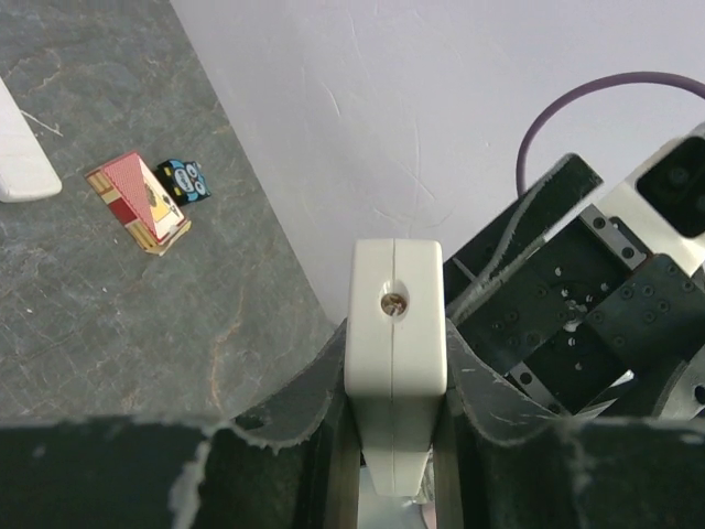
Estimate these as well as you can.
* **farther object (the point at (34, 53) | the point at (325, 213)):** The point at (325, 213)
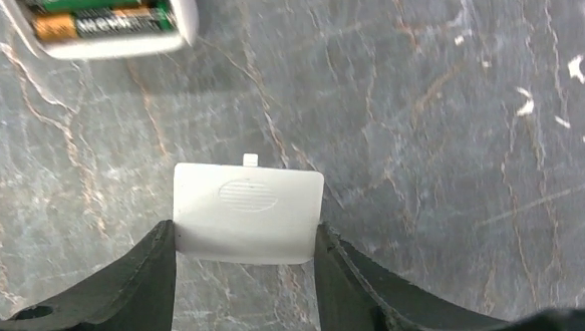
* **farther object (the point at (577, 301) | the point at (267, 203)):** The point at (577, 301)
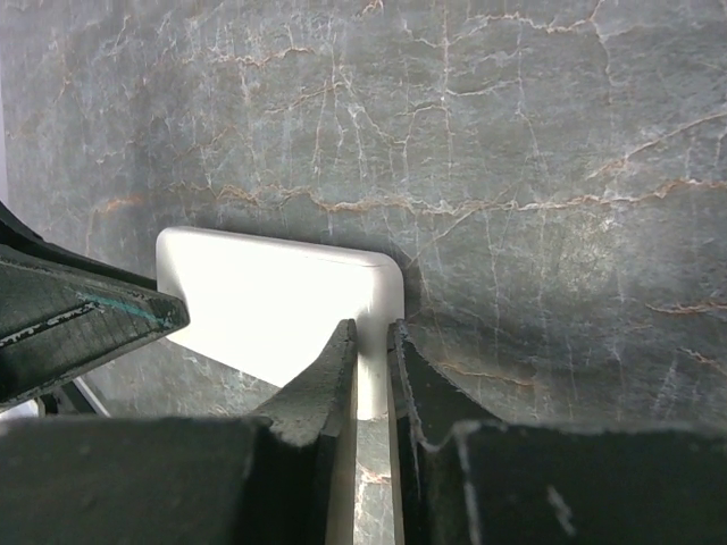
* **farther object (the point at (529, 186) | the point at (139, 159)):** The point at (139, 159)
